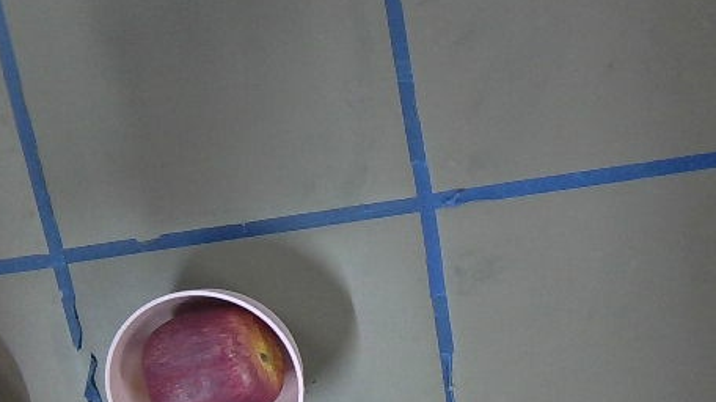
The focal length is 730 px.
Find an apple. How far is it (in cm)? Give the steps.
Pixel: (212, 361)
Endpoints: (145, 377), (284, 360)
Size in the image = √((284 − 145)² + (377 − 360)²) = 140 px
Physical size ≈ 8.1 cm
Depth = focal length × physical size ÷ size in the image = 730 × 8.1 ÷ 140 = 42.2 cm
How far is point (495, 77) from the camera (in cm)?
44.7
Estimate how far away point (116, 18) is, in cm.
44.4
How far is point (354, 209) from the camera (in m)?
0.468
